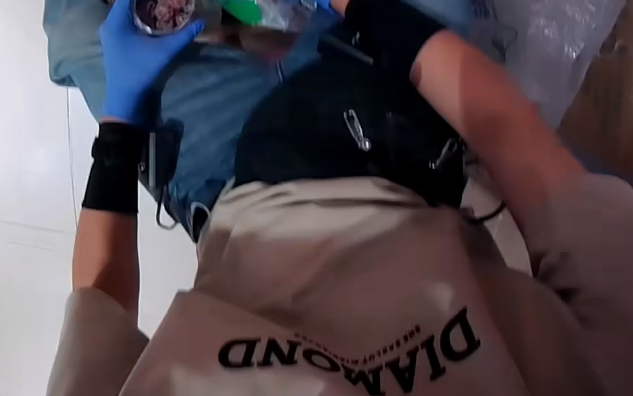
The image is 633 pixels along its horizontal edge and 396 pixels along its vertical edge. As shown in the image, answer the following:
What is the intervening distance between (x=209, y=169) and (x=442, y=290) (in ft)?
1.002

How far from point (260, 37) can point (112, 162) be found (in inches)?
25.45

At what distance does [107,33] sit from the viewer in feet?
1.243

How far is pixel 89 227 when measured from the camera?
0.396m

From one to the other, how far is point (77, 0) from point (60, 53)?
137mm

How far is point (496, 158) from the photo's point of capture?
0.336 m

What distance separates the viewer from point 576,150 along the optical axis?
50.7 cm

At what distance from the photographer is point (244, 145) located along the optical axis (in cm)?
40.9

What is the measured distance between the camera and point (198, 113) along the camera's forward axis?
46.2cm

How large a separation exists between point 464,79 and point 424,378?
267 mm

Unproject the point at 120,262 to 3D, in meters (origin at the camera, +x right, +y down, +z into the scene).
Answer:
(-0.216, 0.077, 0.403)

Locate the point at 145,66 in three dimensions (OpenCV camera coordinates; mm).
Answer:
(-192, -150, 404)

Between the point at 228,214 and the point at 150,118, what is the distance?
16.2cm

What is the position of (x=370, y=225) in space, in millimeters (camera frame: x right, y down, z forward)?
(47, 24, 344)

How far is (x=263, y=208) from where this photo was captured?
0.378 meters

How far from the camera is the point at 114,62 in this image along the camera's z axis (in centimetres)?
39.1

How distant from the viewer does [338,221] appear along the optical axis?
351 mm
